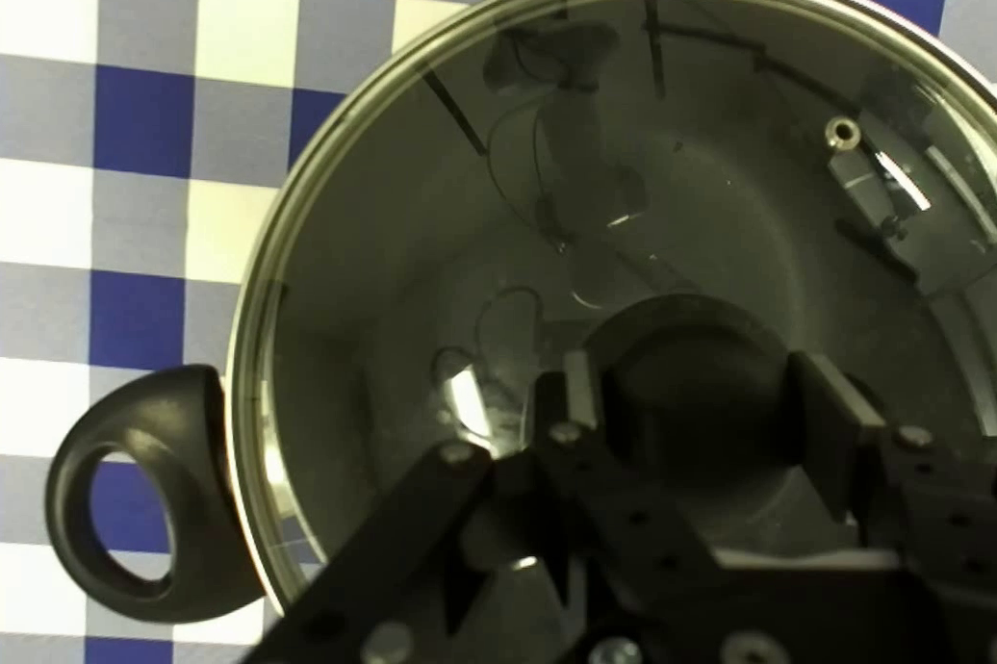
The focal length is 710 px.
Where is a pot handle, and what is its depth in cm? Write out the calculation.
Position in the image: (156, 421)
Edge pixels: (120, 388), (167, 622)
Span in the image = sqrt((167 - 120)**2 + (622 - 388)**2) = 239 px
Actual span ~ 7.7 cm
Distance from the camera = focal length * actual span / span in the image = 710 * 7.7 / 239 = 22.9 cm
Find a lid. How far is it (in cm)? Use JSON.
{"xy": [648, 136], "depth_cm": 20.5}
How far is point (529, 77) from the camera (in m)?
0.20
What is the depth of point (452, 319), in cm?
20.9
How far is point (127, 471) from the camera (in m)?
0.33
